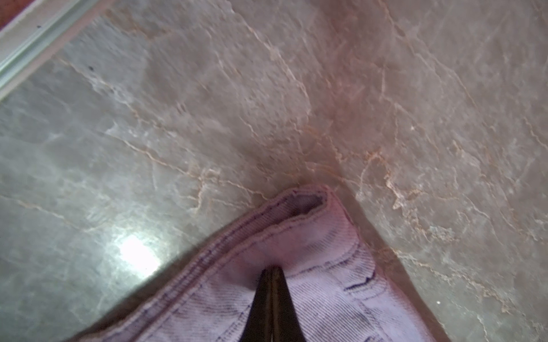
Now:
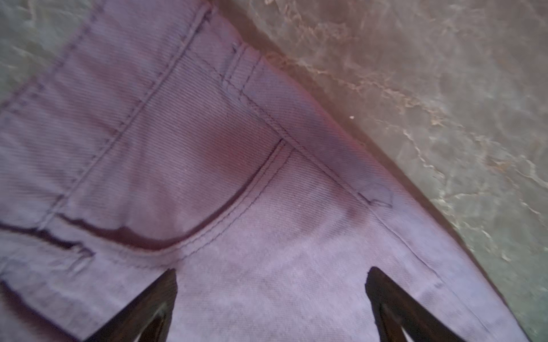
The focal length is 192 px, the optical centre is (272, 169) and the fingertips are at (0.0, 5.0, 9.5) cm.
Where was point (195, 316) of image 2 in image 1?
out of view
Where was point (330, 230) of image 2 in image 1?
out of view
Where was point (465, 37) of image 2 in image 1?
[542, 245]
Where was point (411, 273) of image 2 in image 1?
out of view
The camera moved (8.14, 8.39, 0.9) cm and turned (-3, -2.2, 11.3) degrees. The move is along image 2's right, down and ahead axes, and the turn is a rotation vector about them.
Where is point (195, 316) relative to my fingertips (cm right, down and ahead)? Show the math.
Match in image 1: out of view, so can't triangulate
Depth ≈ 12.2 cm
Right of the camera ≈ -4.9 cm
Down from the camera ≈ 8.8 cm
From the fingertips = (right, down, depth) - fingertips = (-4.9, 8.8, 12.2) - (0.0, 5.0, 9.5) = (-4.9, 3.8, 2.7) cm
Is that point where the fingertips would close? no
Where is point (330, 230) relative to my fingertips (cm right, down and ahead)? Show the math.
Match in image 1: out of view, so can't triangulate
Depth ≈ 12.6 cm
Right of the camera ≈ 3.8 cm
Down from the camera ≈ 3.7 cm
From the fingertips = (right, down, depth) - fingertips = (3.8, 3.7, 12.6) - (0.0, 5.0, 9.5) = (3.8, -1.3, 3.1) cm
Is that point where the fingertips would close? no
